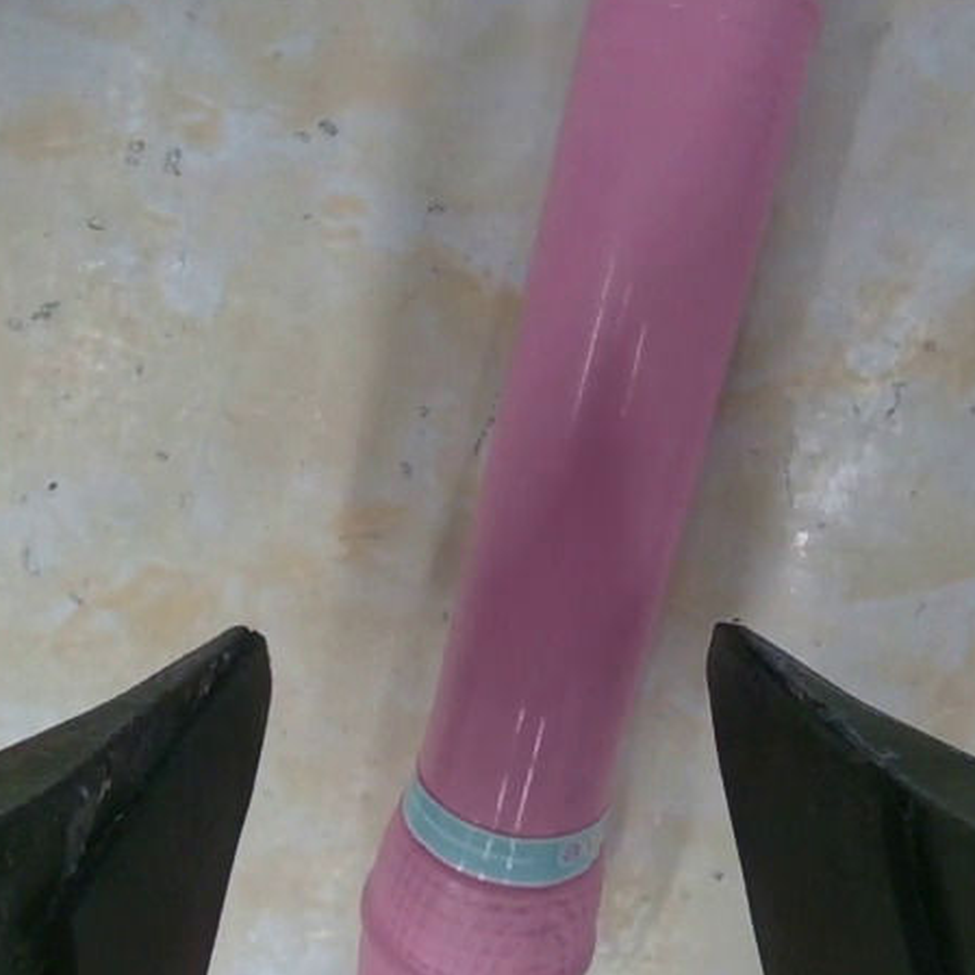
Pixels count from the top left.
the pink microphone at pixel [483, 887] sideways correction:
Left: 0.1 centimetres.
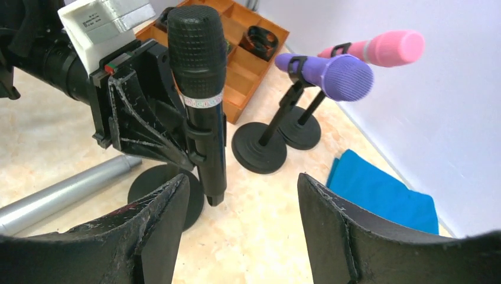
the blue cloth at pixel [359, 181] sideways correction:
Right: 22.5 centimetres.
